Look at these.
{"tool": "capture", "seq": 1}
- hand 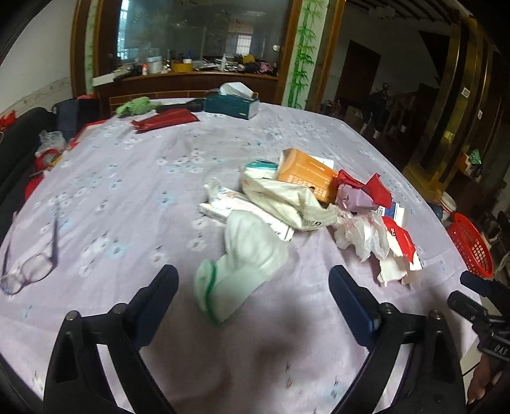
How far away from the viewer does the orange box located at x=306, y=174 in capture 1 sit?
23.3 cm.
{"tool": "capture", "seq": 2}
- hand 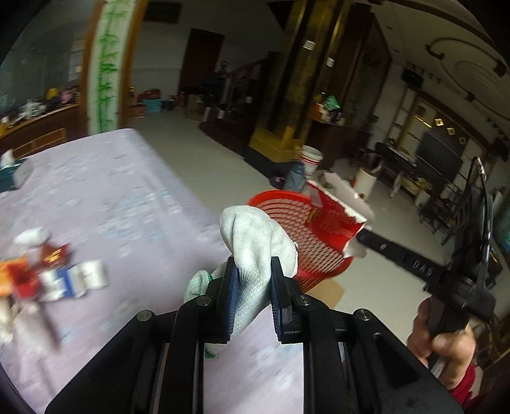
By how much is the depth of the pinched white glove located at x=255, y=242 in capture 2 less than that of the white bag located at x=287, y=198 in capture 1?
9.2 cm.
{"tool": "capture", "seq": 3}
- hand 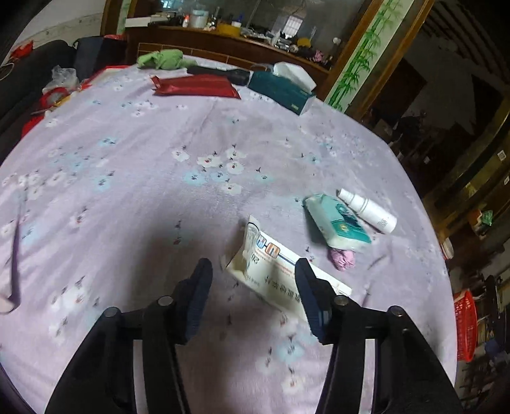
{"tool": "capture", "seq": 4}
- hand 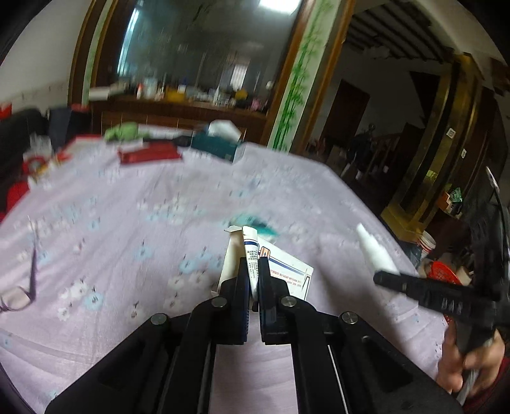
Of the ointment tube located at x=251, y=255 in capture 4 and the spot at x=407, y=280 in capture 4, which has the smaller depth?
The ointment tube located at x=251, y=255 in capture 4.
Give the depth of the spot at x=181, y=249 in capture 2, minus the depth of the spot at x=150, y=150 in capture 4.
-18.0 cm.
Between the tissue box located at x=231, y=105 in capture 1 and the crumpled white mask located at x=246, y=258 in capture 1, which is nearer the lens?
The crumpled white mask.
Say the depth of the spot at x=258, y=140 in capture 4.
115.2 cm.
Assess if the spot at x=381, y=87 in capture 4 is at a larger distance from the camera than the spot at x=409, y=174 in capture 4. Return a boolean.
True
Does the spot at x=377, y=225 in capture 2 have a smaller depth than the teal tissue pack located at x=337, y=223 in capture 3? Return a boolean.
False
